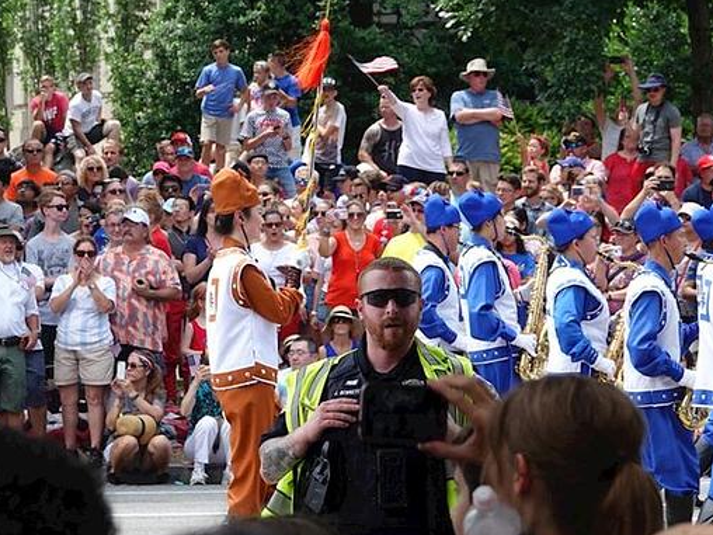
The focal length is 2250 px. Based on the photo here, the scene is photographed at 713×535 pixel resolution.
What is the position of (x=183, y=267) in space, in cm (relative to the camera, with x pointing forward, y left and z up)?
(1846, 143, 0)

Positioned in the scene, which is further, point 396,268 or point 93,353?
point 93,353

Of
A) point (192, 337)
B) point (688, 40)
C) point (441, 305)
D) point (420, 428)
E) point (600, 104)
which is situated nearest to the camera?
point (420, 428)

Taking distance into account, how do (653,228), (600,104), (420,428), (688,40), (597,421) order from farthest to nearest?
1. (688,40)
2. (600,104)
3. (653,228)
4. (420,428)
5. (597,421)

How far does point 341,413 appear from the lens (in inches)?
249

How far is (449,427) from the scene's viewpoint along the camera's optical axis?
6.03 meters

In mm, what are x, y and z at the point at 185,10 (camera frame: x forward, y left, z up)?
(36038, 2744, 4136)

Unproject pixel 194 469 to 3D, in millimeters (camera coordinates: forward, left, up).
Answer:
(16917, 1222, -1525)

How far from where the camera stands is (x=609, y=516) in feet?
13.2

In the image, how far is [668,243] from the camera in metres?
12.3

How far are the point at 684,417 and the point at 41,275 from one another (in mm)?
5690

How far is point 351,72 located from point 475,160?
11993 mm

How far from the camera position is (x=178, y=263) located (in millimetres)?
18488

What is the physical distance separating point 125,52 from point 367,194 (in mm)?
20527

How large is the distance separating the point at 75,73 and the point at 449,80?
9.81 m

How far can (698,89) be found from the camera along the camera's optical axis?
90.2 feet

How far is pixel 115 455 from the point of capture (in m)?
16.6

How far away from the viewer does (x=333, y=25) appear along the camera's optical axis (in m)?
34.1

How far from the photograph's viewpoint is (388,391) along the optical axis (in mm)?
6125

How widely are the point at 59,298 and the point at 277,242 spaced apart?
5.63 feet

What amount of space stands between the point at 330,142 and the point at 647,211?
12.4 metres

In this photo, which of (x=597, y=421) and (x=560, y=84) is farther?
(x=560, y=84)

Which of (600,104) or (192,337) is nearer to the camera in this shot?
(192,337)
